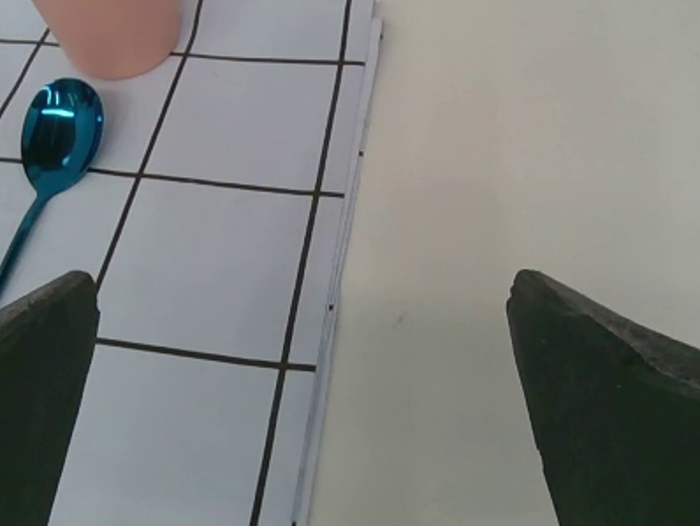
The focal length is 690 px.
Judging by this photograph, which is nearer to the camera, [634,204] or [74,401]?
[74,401]

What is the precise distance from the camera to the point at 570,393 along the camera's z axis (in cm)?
12.0

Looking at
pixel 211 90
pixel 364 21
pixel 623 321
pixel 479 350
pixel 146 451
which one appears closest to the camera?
pixel 623 321

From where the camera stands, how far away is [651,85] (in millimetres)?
348

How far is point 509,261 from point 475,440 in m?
0.078

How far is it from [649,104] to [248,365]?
23.3 centimetres

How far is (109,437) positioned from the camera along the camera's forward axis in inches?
9.85

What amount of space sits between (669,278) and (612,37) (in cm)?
14.9

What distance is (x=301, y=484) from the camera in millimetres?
244

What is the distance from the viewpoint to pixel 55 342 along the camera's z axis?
12.2 centimetres

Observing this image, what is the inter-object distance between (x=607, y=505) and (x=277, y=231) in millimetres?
208

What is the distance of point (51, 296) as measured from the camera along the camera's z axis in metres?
0.122

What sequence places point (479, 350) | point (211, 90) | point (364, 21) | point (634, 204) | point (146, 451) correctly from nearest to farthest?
point (146, 451), point (479, 350), point (634, 204), point (211, 90), point (364, 21)

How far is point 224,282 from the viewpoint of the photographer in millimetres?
284

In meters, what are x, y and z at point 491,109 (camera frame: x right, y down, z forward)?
(0.069, -0.075, 0.337)

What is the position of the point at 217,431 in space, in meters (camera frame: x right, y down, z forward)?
(-0.049, 0.061, 0.252)

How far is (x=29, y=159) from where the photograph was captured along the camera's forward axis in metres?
0.296

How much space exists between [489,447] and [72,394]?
6.43 inches

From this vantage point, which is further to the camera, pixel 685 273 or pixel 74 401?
pixel 685 273

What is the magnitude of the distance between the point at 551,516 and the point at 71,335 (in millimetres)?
179

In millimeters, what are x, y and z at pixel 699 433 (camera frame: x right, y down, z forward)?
(40, 19, 83)

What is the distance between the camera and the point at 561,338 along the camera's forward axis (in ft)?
0.403
